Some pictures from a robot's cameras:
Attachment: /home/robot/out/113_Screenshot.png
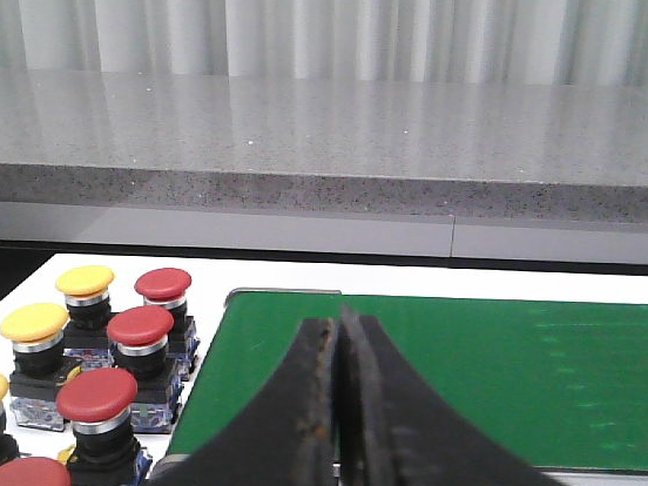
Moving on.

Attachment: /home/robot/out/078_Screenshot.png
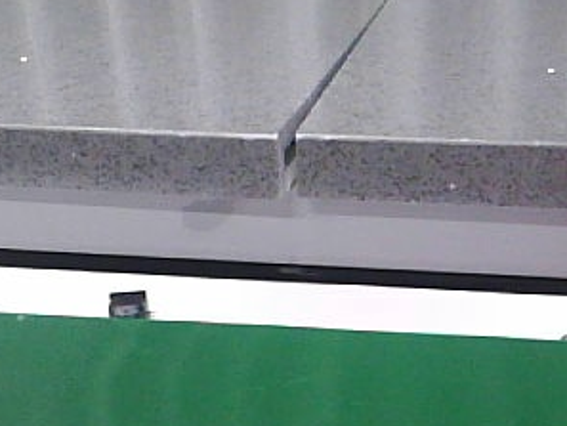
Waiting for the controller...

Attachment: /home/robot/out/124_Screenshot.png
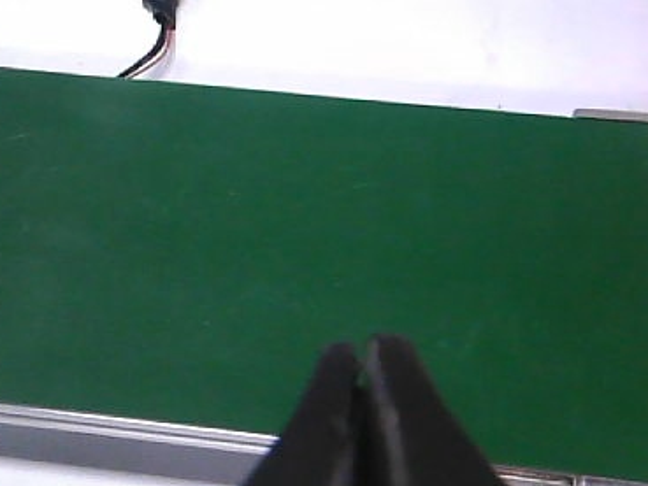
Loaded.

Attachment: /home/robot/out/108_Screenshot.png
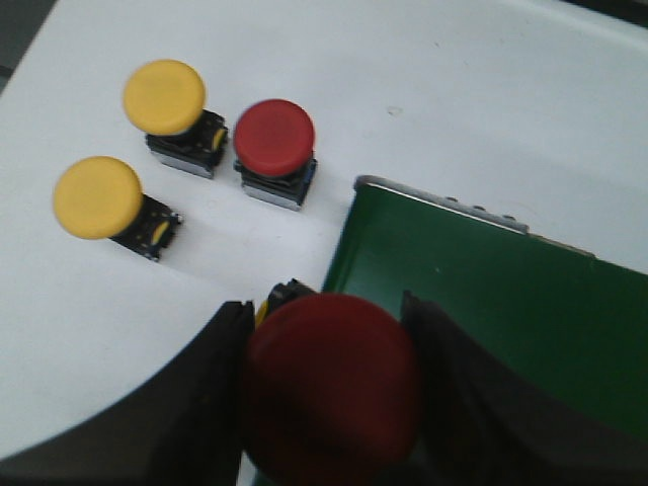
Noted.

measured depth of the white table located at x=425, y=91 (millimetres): 319
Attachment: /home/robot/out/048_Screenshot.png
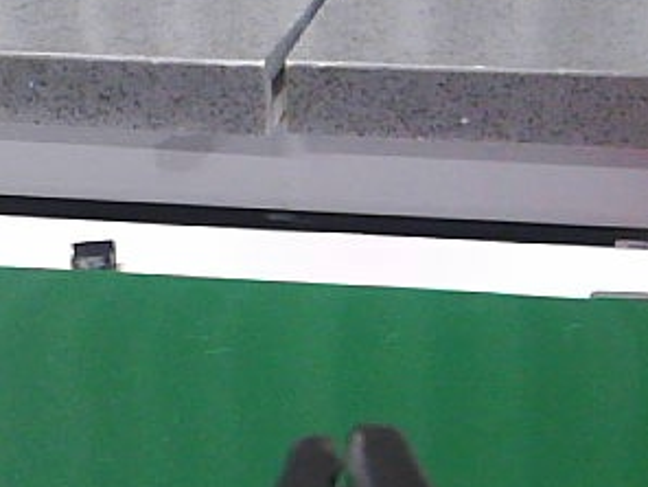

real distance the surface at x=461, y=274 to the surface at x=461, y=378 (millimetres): 201
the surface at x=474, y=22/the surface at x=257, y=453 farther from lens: surface at x=474, y=22
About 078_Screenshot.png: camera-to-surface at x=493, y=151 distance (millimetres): 513
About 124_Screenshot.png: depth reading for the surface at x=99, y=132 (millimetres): 368
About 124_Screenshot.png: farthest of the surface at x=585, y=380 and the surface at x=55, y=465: surface at x=55, y=465
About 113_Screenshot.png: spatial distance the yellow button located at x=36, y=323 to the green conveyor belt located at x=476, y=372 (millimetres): 260
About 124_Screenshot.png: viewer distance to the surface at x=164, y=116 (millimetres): 370
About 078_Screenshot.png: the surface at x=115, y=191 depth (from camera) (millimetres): 572
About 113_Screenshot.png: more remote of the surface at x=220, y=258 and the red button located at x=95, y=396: surface at x=220, y=258
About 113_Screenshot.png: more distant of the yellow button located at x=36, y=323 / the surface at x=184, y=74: surface at x=184, y=74
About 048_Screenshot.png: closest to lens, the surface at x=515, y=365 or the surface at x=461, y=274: surface at x=515, y=365
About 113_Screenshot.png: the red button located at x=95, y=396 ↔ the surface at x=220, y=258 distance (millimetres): 324
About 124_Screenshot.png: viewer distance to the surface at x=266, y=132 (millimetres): 363
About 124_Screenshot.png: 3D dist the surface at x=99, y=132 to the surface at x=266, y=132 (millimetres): 71
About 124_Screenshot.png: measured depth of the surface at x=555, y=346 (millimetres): 309
